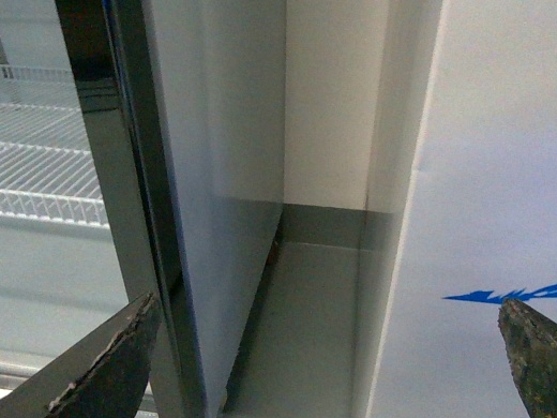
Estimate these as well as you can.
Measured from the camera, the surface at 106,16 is 238 millimetres away.
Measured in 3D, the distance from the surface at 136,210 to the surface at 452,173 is 211 millimetres.
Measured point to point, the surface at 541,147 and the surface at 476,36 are 70 millimetres apart.
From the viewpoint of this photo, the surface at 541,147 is 221 millimetres away.
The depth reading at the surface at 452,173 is 237 millimetres.
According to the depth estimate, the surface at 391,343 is 315 millimetres from the camera.
